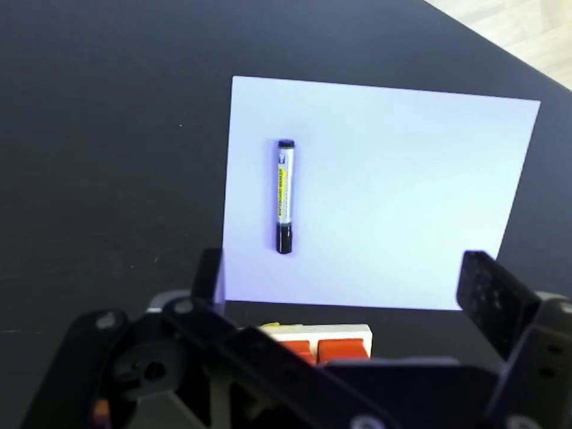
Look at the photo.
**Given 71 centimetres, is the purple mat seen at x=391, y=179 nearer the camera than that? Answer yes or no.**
Yes.

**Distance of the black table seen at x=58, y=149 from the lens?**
It's 44.4 centimetres away.

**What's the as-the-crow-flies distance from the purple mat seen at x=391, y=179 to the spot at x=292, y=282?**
Just about 16.6 centimetres.

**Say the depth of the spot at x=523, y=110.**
Estimated at 48.2 centimetres.

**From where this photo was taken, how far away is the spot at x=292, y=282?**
Maybe 52.7 centimetres.

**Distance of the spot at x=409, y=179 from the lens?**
The depth is 49.6 centimetres.

